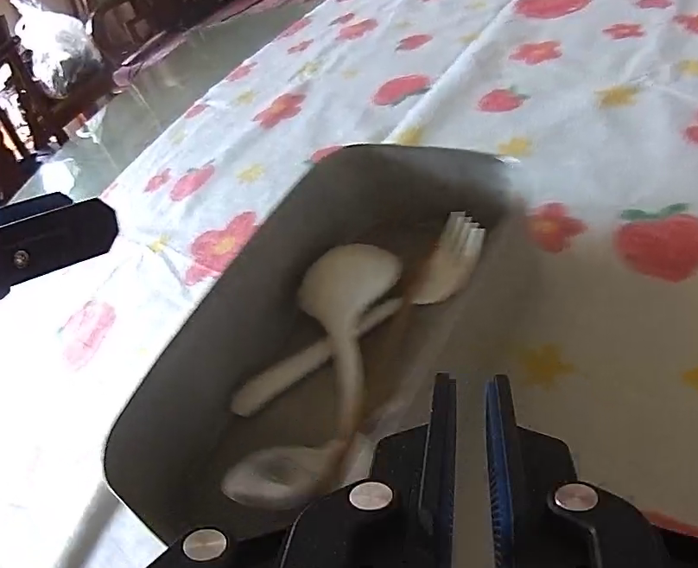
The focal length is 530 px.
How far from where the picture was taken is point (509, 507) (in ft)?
0.26

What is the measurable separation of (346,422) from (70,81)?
1858 mm

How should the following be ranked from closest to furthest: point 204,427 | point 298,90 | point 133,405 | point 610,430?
1. point 610,430
2. point 133,405
3. point 204,427
4. point 298,90

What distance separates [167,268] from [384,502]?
0.34 metres

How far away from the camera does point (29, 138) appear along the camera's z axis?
1356 millimetres

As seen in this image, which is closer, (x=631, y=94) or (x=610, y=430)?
(x=610, y=430)

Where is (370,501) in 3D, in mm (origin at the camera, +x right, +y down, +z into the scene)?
(2, 35, 81)

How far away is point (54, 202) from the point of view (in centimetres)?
21.2

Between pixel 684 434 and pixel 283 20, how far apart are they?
76.8 centimetres

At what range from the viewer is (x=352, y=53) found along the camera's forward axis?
527mm

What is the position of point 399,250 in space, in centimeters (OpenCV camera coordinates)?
(2.7, -1.8, 28.9)

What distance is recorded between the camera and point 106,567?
232 mm

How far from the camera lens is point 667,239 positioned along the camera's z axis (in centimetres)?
22.5

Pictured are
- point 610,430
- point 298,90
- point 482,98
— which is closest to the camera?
point 610,430

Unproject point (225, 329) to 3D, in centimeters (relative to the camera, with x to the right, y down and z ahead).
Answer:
(-6.1, 2.2, 25.7)

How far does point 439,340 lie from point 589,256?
0.11 metres

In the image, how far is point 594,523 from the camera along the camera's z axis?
0.07 meters

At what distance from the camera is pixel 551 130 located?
314 millimetres

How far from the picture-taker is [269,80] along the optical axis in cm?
56.3

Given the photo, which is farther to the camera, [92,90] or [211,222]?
[92,90]

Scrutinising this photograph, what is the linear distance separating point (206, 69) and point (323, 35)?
203mm

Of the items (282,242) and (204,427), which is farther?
(282,242)

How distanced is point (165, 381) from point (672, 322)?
8.96 inches
